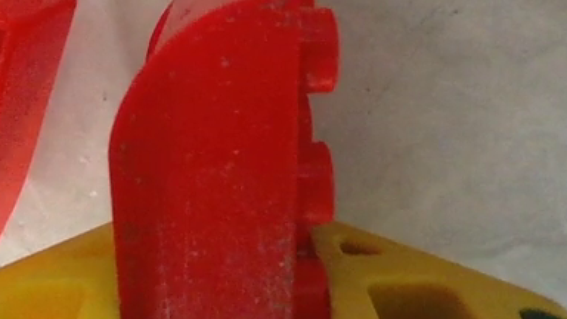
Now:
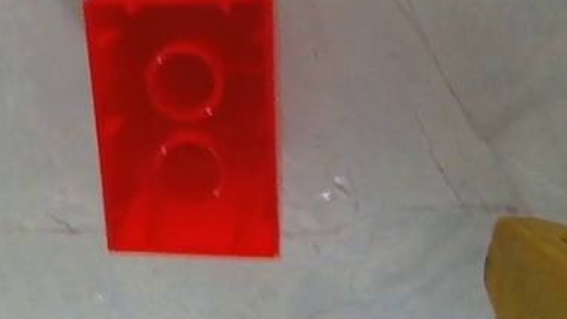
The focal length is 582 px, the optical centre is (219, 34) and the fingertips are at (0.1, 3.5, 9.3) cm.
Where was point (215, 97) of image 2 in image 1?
out of view
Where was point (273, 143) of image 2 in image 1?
out of view
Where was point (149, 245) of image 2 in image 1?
out of view
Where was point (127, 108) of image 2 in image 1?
out of view
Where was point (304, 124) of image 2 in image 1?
[66, 169]
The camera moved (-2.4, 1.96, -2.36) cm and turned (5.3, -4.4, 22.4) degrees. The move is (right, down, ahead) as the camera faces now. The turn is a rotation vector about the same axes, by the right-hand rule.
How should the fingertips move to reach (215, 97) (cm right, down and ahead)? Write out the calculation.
In image 1: out of view, so can't triangulate
Estimated depth ≈ 9.9 cm
Right of the camera = (x - centre x) * depth / focal length = (215 - 219) * 9.9 / 582 = -0.1 cm
Down from the camera = (y - centre y) * depth / focal length = (97 - 34) * 9.9 / 582 = 1.1 cm
From the fingertips = (right, down, depth) - fingertips = (-0.1, 1.1, 9.9) - (0.1, 3.5, 9.3) = (-0.2, -2.4, 0.6) cm
Would closing now pinch that exact spot? no
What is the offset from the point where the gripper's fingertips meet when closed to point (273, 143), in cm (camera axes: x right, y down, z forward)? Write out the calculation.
In image 1: out of view, so can't triangulate
Estimated depth ≈ 9.8 cm
Right of the camera = (x - centre x) * depth / focal length = (273 - 219) * 9.8 / 582 = 0.9 cm
Down from the camera = (y - centre y) * depth / focal length = (143 - 34) * 9.8 / 582 = 1.8 cm
From the fingertips = (right, down, depth) - fingertips = (0.9, 1.8, 9.8) - (0.1, 3.5, 9.3) = (0.8, -1.7, 0.5) cm
Would closing now pinch that exact spot? maybe
